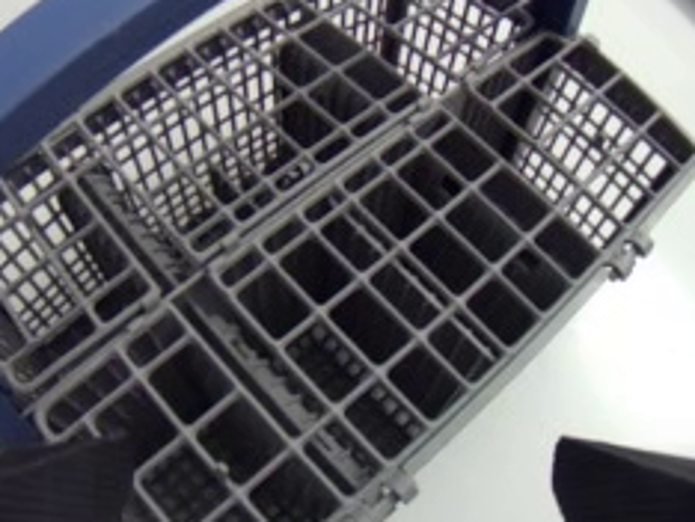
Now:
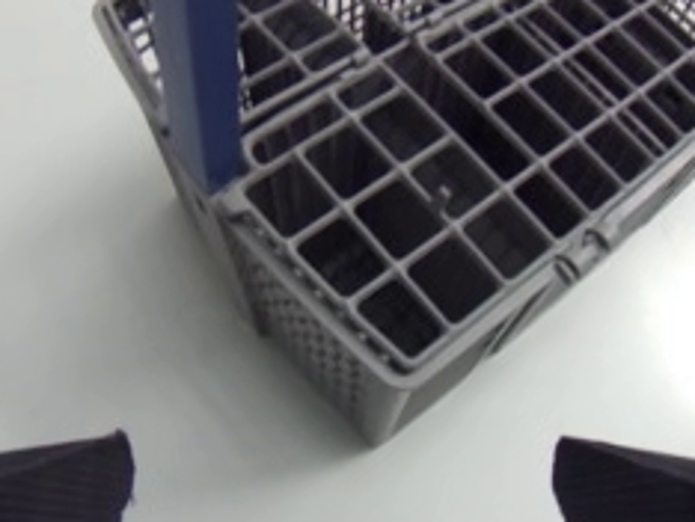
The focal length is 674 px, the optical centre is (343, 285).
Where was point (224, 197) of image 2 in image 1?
hidden
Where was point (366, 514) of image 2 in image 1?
out of view
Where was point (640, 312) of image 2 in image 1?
[516, 455]
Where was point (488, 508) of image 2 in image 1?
out of view
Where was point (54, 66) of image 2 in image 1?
out of view
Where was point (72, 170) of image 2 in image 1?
out of view
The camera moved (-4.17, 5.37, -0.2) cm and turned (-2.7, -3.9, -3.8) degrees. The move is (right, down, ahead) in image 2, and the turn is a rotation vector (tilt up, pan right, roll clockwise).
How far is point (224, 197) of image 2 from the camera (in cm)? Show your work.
Same point in image 1: hidden, so can't triangulate
Depth by eye ≈ 15.9 cm
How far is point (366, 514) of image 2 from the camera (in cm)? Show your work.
Same point in image 1: out of view, so can't triangulate
Depth by eye ≈ 24.4 cm
